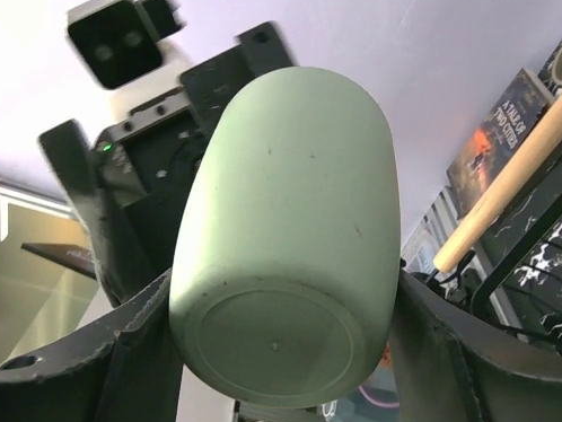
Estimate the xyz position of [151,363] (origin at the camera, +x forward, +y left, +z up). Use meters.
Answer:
(0.097, 0.028, -0.034)

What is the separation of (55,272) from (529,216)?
3.211m

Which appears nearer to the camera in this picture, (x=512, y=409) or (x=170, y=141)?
(x=512, y=409)

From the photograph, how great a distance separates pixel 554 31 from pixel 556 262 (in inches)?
14.35

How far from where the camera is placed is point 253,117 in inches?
5.08

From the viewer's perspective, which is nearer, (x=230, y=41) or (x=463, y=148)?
(x=230, y=41)

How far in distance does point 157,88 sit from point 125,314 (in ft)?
0.625

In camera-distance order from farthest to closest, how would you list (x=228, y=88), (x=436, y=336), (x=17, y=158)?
(x=17, y=158) > (x=228, y=88) > (x=436, y=336)

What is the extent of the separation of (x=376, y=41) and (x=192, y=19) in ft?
0.928

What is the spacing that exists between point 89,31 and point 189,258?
189 millimetres

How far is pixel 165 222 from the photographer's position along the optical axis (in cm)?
23.8

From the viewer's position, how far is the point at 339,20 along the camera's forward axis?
2.170ft

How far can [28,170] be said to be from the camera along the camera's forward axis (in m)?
0.869

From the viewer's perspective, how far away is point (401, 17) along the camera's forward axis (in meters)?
0.650

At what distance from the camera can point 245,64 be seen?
0.798ft

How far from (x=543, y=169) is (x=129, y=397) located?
620mm

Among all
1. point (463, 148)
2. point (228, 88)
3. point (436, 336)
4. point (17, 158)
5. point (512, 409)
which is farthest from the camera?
point (17, 158)

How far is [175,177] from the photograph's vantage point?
24.8cm

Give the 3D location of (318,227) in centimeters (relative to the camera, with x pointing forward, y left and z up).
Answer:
(10.0, -0.9, -0.4)

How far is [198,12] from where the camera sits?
2.200 ft

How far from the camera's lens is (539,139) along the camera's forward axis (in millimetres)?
297

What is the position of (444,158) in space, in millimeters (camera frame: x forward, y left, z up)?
(785, -293, 94)

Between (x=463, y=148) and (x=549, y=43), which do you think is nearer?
(x=549, y=43)
